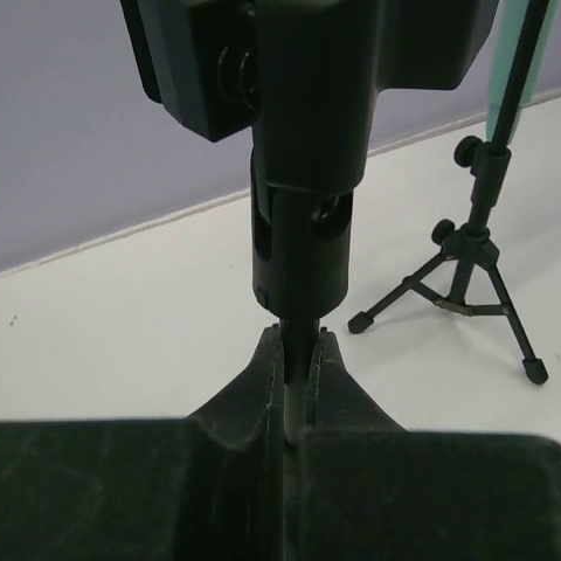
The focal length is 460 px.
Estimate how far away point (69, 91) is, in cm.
40.8
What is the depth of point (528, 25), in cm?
23.8
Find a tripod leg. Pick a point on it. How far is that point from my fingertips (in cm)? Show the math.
Where the fingertips would meet: pixel (303, 343), depth ≈ 14.9 cm
Tripod leg: pixel (362, 320), depth ≈ 39.4 cm
Ahead = object depth − fingertip depth = 39.4 − 14.9 = 24.5 cm
Right of the fingertips ≈ 4.0 cm
Down from the fingertips ≈ 1.1 cm
Total distance = √(ahead² + right² + down²) = √(24.5² + 4.0² + 1.1²) = 24.8 cm
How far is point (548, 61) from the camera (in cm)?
69.6
